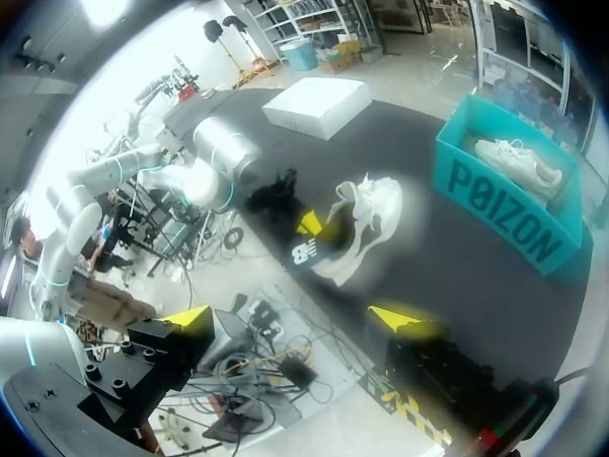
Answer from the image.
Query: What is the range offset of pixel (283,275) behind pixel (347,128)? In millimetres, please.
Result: 685 millimetres
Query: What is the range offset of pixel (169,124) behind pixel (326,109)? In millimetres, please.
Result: 1621 millimetres
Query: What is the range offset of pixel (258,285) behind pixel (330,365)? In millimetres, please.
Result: 501 millimetres
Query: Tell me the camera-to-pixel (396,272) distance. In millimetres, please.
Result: 422 millimetres
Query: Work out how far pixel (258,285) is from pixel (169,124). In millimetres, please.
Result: 2524 millimetres
